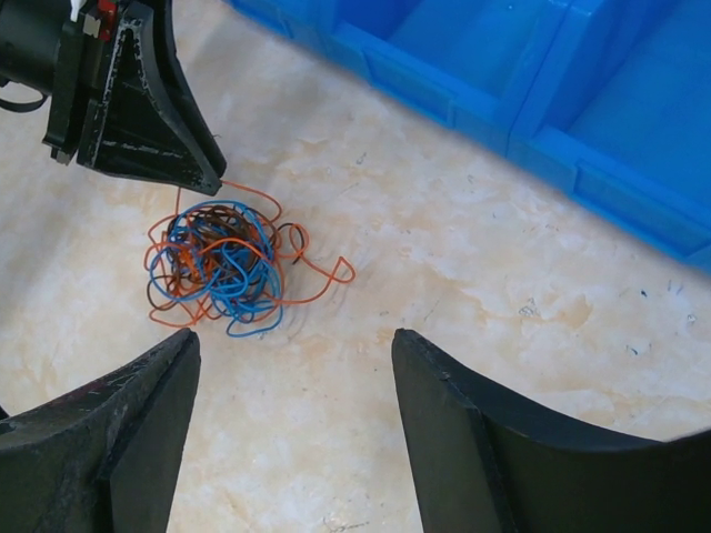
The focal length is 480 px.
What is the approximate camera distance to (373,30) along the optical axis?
0.356 m

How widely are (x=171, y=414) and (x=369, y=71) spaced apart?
11.14 inches

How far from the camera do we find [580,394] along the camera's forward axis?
28.0 centimetres

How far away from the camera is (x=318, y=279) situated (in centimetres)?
33.4

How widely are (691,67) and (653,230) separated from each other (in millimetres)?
131

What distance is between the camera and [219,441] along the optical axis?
31.3 centimetres

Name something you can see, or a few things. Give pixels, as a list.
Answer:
- cables [217,261]

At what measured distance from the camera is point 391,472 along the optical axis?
28.7 centimetres

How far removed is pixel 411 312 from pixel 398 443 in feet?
0.265

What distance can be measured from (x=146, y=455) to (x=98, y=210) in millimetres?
363

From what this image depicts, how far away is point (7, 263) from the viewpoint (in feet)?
1.312

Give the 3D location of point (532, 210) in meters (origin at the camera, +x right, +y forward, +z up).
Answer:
(0.112, 0.318, 0.036)

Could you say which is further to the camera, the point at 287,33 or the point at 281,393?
the point at 287,33

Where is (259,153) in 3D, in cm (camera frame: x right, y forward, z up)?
(-7.7, 37.6, 8.9)

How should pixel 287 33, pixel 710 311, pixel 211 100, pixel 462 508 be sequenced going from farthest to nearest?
1. pixel 211 100
2. pixel 287 33
3. pixel 710 311
4. pixel 462 508

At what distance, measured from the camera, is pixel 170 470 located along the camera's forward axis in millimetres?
111

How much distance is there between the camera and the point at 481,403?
0.290 feet

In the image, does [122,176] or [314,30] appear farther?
[314,30]
